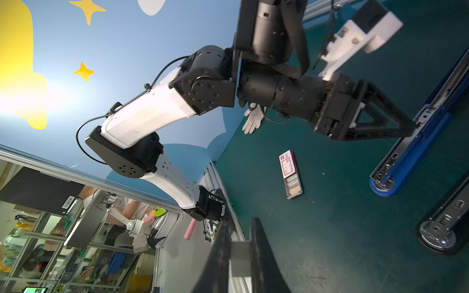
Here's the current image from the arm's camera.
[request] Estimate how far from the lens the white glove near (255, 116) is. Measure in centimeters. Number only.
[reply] 70.7
